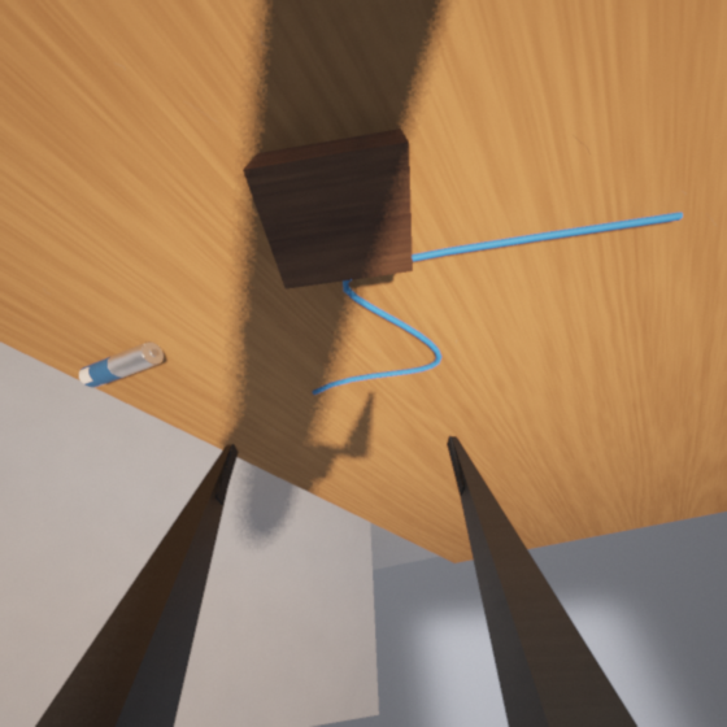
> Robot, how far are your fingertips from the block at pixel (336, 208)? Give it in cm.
10.9 centimetres
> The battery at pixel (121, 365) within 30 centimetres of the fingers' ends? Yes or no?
yes
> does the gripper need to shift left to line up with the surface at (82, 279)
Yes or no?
yes
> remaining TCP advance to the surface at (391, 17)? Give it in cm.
11.1 centimetres
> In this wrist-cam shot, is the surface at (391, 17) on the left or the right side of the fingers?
right
